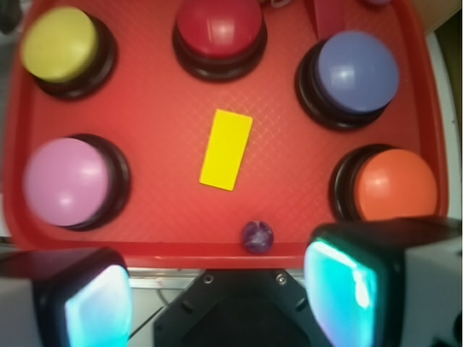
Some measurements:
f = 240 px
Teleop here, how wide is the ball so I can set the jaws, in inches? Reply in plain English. I'd put it at 0.9 in.
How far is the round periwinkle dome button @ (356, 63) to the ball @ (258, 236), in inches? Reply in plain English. I get 6.2 in.
